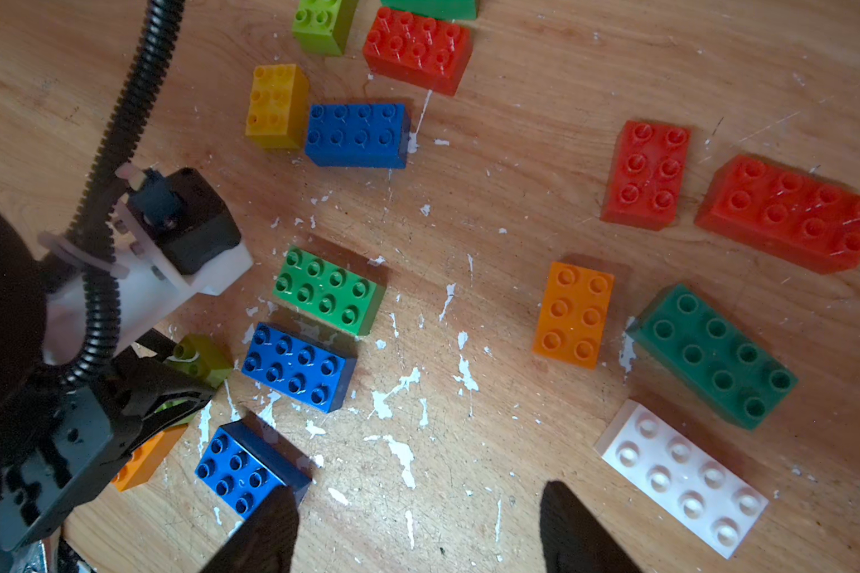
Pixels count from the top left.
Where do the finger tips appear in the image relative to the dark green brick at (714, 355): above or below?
below
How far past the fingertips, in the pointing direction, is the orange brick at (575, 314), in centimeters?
11
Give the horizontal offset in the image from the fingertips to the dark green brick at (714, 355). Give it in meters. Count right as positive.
0.14
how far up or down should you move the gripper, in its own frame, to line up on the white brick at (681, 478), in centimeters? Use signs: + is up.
-6
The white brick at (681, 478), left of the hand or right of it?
right
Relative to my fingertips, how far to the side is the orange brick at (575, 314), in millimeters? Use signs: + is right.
79
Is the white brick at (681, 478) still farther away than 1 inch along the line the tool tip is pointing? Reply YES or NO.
YES
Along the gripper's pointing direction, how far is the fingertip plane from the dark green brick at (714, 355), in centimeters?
9
